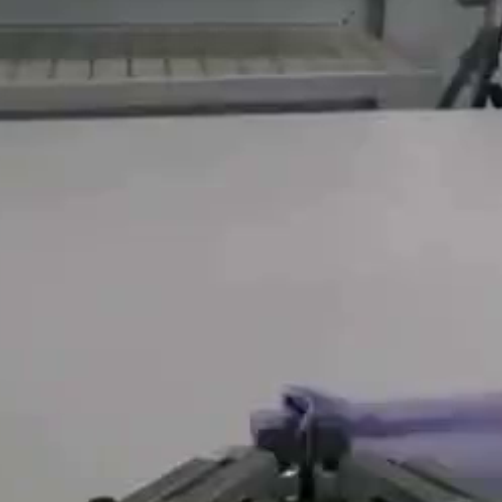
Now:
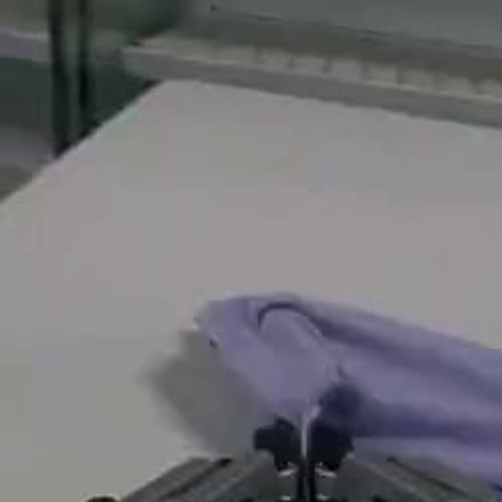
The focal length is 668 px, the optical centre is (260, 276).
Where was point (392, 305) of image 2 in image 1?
[72, 340]
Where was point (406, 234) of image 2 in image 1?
[95, 255]
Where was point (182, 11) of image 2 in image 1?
out of view
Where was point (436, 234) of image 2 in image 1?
[127, 248]
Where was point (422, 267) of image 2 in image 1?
[108, 288]
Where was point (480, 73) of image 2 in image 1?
[207, 51]
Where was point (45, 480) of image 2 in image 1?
out of view
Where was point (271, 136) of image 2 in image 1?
out of view
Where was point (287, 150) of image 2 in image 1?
out of view
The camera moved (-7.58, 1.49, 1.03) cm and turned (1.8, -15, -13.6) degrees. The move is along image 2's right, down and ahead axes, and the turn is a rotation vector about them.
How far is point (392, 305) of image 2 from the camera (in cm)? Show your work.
Match in image 1: (72, 340)
Lens distortion: small
With the camera's turn undone = (72, 340) rotated by (-1.8, 15, 13.6) degrees = (238, 334)
Disparity in x = 238 − 392 = -154 px
Pixels from centre = 238 − 260 = -22 px
Depth = (focal length × move right − pixels from centre × move ahead) ÷ disparity = (668 × (-7.58) − (-22) × 1.03) ÷ (-154) = (-5063.44 − (-22.66)) ÷ (-154) = -5040.78 ÷ (-154) = 32.7 cm
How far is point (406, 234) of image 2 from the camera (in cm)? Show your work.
Match in image 1: (95, 255)
Lens distortion: small
With the camera's turn undone = (95, 255) rotated by (-1.8, 15, 13.6) degrees = (278, 259)
Disparity in x = 278 − 406 = -128 px
Pixels from centre = 278 − 260 = 18 px
Depth = (focal length × move right − pixels from centre × move ahead) ÷ disparity = (668 × (-7.58) − 18 × 1.03) ÷ (-128) = (-5063.44 − 18.54) ÷ (-128) = -5081.98 ÷ (-128) = 39.7 cm
